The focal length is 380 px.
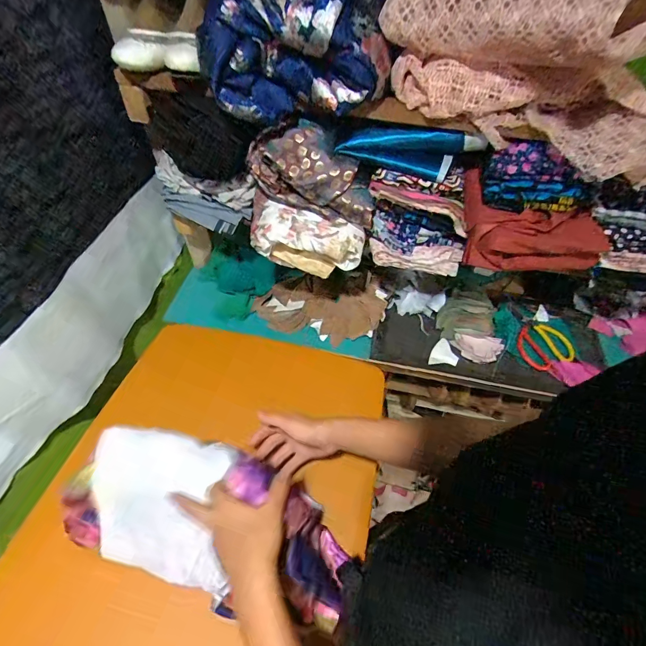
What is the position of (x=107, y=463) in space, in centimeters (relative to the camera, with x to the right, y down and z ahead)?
(-26.7, 17.4, 46.9)

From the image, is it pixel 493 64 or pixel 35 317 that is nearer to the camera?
pixel 493 64

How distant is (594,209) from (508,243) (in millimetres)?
150

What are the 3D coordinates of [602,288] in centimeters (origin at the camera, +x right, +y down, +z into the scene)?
(72.3, -8.9, 96.6)

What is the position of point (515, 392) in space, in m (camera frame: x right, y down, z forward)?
(0.450, 0.164, 0.879)

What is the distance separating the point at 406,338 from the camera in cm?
89.2

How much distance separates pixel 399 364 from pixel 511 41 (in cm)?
60.7

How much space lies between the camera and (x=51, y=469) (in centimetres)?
74.2

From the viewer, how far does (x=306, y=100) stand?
1.844 ft

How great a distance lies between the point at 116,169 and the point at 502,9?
0.676 meters

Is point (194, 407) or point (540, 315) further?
point (540, 315)

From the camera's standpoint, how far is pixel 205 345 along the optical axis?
2.560 feet

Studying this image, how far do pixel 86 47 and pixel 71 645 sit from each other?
34.48 inches

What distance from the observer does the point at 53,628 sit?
0.485m

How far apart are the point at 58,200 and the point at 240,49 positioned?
40.0 centimetres

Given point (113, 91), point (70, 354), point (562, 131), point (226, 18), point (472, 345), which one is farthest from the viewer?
point (472, 345)

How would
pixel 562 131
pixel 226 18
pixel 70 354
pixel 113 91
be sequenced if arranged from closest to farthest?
pixel 226 18 → pixel 562 131 → pixel 113 91 → pixel 70 354

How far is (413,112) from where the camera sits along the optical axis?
56.9 cm

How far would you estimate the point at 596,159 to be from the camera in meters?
0.516

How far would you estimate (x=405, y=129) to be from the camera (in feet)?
1.954

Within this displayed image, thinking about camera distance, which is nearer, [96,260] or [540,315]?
[96,260]

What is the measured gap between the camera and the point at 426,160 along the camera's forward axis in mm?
643

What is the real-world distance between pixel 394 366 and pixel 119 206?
67.4 centimetres
